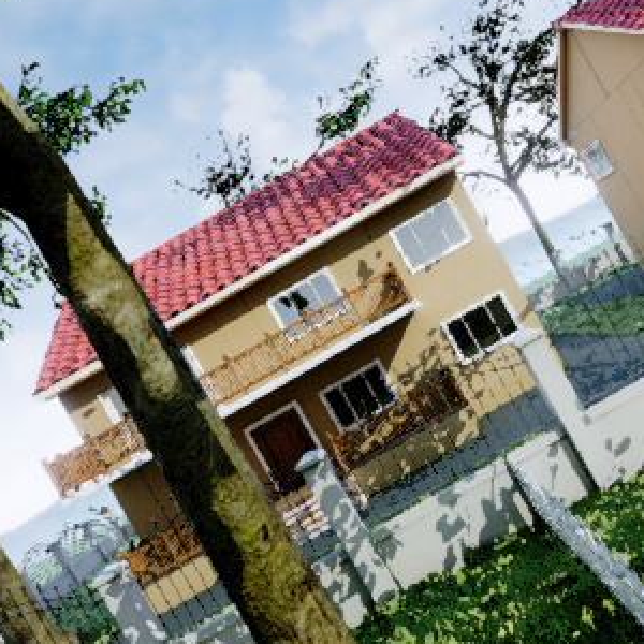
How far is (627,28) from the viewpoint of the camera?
20.3m

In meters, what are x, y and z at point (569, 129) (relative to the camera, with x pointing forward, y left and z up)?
(28.48, -10.48, 8.05)

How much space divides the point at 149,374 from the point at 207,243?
56.0 ft

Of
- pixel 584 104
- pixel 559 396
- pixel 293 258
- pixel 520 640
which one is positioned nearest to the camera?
pixel 520 640

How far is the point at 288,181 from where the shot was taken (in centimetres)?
2373

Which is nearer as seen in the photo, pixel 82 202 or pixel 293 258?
pixel 82 202

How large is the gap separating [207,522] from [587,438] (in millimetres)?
5515

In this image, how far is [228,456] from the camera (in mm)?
6066

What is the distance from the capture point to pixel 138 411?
6075 millimetres

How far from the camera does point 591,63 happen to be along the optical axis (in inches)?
944

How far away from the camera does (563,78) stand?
26348 mm

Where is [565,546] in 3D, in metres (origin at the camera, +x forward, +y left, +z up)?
(7.72, -2.85, -2.62)

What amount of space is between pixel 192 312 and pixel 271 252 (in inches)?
108

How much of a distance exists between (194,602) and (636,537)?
41.6ft

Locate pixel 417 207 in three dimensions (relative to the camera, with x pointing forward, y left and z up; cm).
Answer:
(1951, -277, 324)

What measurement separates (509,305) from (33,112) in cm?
2085

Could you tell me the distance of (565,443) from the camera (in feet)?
30.0

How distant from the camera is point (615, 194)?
27.5 m

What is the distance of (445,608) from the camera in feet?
25.3

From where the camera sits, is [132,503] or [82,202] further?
[132,503]

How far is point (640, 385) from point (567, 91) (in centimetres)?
2110

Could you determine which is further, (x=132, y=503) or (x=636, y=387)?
(x=132, y=503)

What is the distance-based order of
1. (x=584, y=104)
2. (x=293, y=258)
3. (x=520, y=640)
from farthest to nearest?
(x=584, y=104)
(x=293, y=258)
(x=520, y=640)
